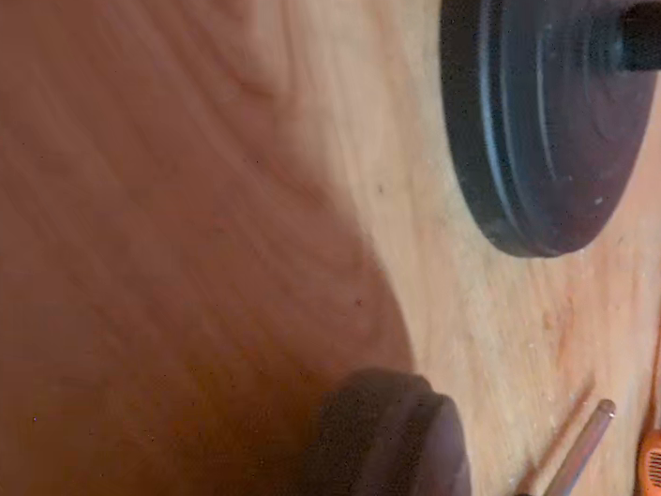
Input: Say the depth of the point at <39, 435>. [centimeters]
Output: 8.8
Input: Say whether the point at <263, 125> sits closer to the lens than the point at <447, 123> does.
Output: yes
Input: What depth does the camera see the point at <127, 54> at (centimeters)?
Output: 9.5
